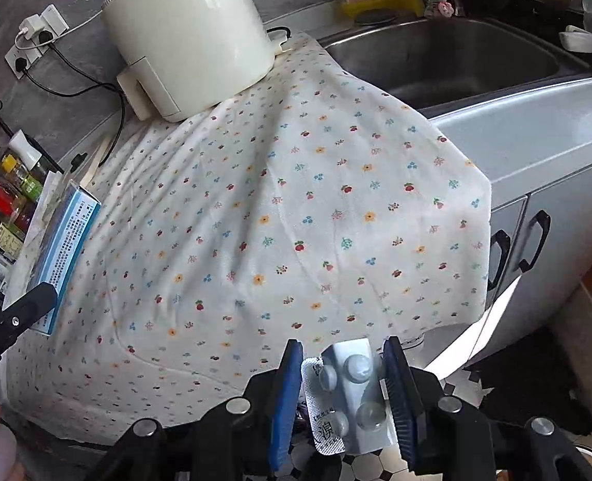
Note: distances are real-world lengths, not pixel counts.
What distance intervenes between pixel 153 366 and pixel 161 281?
8.1cm

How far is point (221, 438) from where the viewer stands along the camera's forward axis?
61 mm

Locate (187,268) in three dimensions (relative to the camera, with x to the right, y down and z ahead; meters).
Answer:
(-0.092, 0.022, 0.256)

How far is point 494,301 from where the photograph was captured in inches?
16.58

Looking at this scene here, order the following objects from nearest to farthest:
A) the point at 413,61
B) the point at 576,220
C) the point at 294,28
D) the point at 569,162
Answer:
1. the point at 569,162
2. the point at 576,220
3. the point at 413,61
4. the point at 294,28

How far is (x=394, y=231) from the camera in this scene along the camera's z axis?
0.208 meters

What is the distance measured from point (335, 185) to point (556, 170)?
194 millimetres

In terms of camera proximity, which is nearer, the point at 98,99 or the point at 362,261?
the point at 362,261

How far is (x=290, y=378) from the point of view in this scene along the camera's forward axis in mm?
91

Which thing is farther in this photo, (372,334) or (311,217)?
(372,334)

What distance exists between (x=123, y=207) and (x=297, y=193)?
273mm

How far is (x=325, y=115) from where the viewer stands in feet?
0.963

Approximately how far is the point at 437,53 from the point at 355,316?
52.1 centimetres

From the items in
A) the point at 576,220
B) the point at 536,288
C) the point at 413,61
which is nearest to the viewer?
the point at 576,220

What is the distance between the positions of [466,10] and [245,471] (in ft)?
2.225

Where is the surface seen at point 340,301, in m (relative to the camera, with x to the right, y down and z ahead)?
(0.034, 0.046, 0.238)

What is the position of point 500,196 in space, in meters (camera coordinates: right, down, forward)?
(0.158, -0.038, 0.210)

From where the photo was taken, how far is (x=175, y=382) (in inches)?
11.21

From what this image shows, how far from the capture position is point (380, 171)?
0.232m

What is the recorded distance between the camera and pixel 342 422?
10.0 centimetres

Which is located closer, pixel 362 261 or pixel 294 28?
pixel 362 261

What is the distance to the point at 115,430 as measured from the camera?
0.340 meters

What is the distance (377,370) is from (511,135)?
9.26 inches
